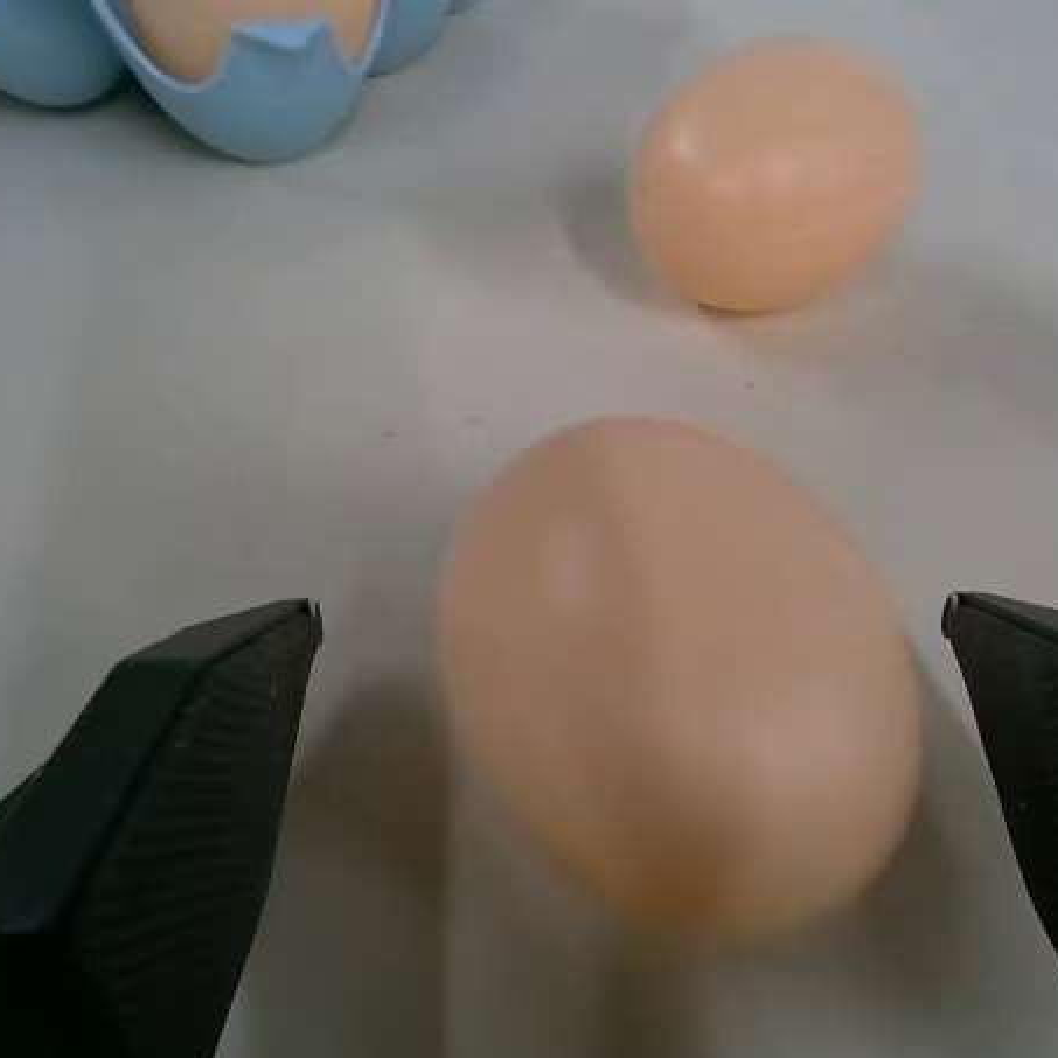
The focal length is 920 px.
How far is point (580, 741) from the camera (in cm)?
7.7
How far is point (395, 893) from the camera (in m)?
0.095
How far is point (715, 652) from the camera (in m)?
0.078
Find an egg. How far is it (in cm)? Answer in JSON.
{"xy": [676, 655], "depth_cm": 7.8}
